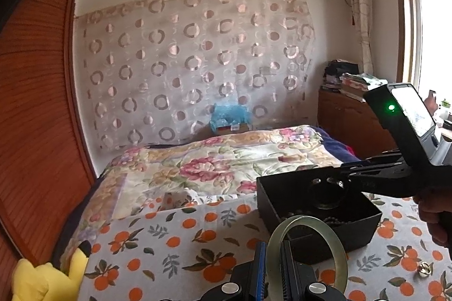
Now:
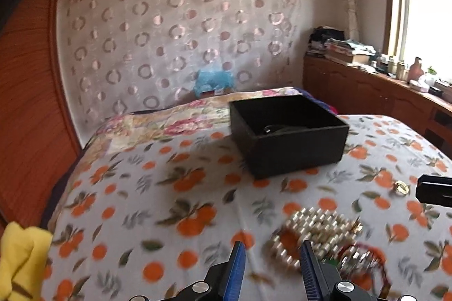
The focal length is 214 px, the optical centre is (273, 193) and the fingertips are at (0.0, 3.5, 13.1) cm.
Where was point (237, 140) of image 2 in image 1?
[264, 218]
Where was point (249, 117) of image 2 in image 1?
[275, 197]
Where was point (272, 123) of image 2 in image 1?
[301, 208]
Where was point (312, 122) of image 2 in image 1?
[342, 203]
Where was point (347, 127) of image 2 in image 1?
[380, 215]
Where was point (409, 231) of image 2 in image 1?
out of view
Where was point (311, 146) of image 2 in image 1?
[344, 238]
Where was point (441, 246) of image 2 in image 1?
out of view
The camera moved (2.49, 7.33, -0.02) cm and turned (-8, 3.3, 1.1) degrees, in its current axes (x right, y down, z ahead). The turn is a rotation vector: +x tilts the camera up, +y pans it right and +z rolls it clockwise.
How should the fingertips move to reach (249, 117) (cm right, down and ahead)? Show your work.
In image 1: (275, 197)
Lens distortion: too large to triangulate
Estimated depth ≈ 31.4 cm
Right of the camera ≈ -3.7 cm
Down from the camera ≈ -11.8 cm
From the fingertips = (right, down, depth) - fingertips = (-3.7, -11.8, 31.4) - (0.0, 3.5, 13.1) = (-3.7, -15.3, 18.3) cm
Is that point where the fingertips would close? no
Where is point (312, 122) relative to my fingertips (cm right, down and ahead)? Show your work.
In image 1: (342, 203)
Lens distortion: too large to triangulate
Estimated depth ≈ 31.6 cm
Right of the camera ≈ 6.1 cm
Down from the camera ≈ -11.2 cm
From the fingertips = (right, down, depth) - fingertips = (6.1, -11.2, 31.6) - (0.0, 3.5, 13.1) = (6.1, -14.7, 18.5) cm
Is that point where the fingertips would close? no
